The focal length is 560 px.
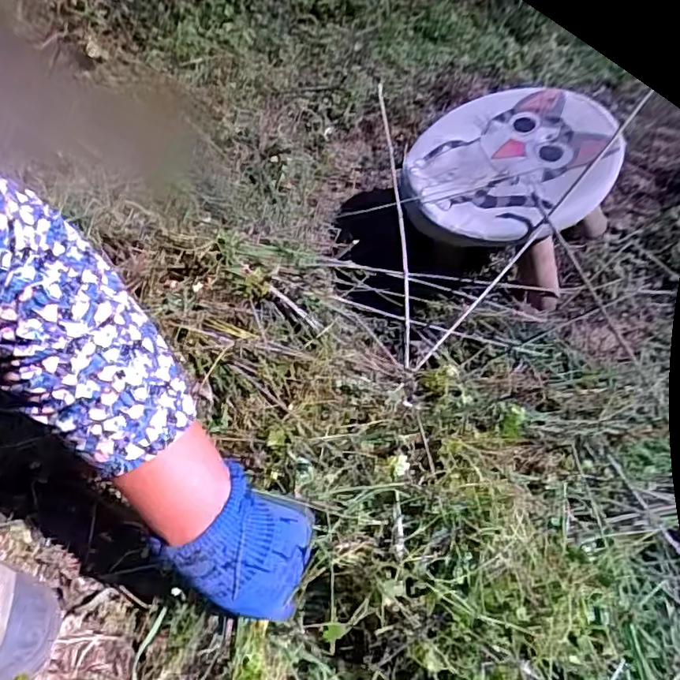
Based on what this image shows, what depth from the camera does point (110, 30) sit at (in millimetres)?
1041

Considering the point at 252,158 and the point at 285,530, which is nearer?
the point at 285,530

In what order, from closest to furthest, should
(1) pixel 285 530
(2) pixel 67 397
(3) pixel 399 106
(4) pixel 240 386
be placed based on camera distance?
(2) pixel 67 397
(1) pixel 285 530
(4) pixel 240 386
(3) pixel 399 106

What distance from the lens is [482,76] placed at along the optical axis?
110.7cm

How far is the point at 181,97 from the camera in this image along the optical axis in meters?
1.014

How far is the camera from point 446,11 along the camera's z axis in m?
1.322

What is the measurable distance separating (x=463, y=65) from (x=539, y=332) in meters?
0.664

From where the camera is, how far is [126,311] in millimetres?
341

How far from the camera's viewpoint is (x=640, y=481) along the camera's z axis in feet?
1.666

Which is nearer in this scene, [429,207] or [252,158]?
[429,207]

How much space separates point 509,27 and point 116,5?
0.980m

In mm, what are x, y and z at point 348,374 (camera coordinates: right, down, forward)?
(8, 34, 557)

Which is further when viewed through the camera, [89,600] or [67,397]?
[89,600]

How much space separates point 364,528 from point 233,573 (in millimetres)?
105

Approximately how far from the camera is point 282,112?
969 mm

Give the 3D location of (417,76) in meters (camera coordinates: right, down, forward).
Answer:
(0.158, -0.534, 1.138)

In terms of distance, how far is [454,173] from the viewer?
700 millimetres

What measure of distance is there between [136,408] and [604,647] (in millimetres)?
388

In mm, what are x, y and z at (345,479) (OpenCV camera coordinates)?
(5, 115, 462)

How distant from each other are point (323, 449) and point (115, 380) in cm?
20.7

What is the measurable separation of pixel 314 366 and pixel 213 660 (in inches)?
10.41

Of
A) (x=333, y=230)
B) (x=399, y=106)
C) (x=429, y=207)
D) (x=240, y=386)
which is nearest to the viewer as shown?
(x=240, y=386)

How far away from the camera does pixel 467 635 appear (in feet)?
1.313
